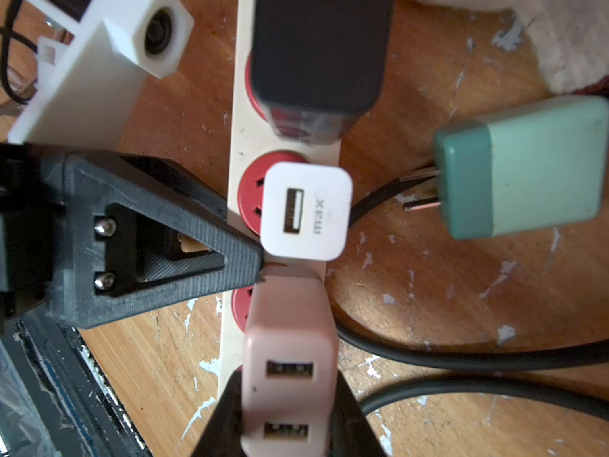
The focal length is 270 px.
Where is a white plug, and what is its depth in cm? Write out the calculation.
Pixel: (309, 191)
Edges: (262, 207), (349, 215)
Size in the image = √((349 − 262)² + (215 − 207)²) = 87 px
Physical size ≈ 2.7 cm
Depth = focal length × physical size / size in the image = 270 × 2.7 / 87 = 8.4 cm
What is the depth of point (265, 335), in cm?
7.0
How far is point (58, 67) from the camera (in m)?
0.110
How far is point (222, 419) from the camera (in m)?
0.071
